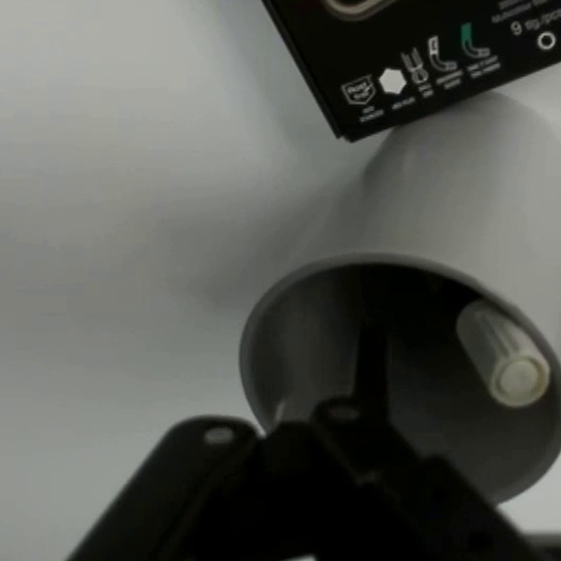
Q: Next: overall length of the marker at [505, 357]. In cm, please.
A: 2.7 centimetres
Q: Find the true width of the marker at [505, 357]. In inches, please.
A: 0.5 inches
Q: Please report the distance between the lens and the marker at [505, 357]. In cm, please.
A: 16.6 centimetres
